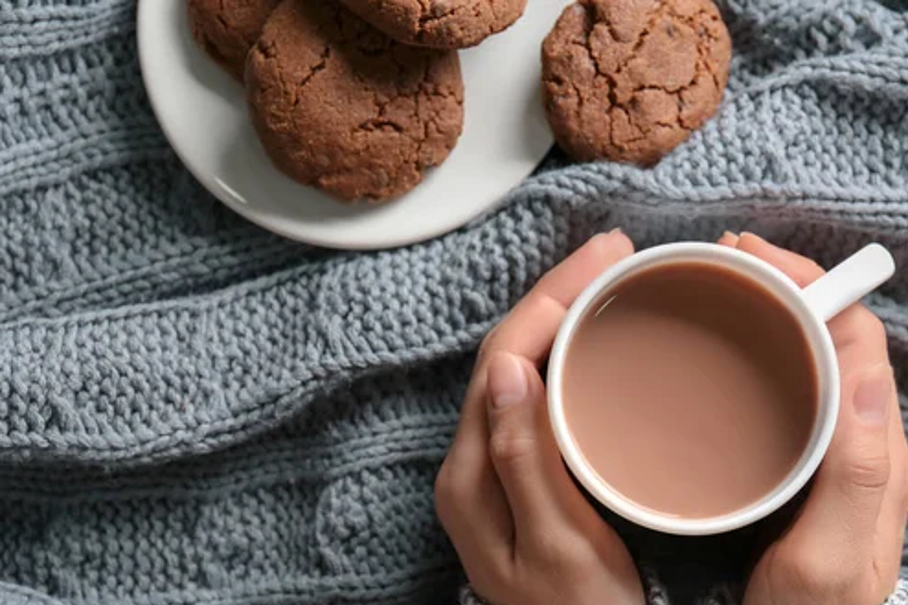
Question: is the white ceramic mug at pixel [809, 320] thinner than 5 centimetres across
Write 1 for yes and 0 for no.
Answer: 0

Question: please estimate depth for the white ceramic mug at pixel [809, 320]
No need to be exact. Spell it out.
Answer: Fifty-seven centimetres.

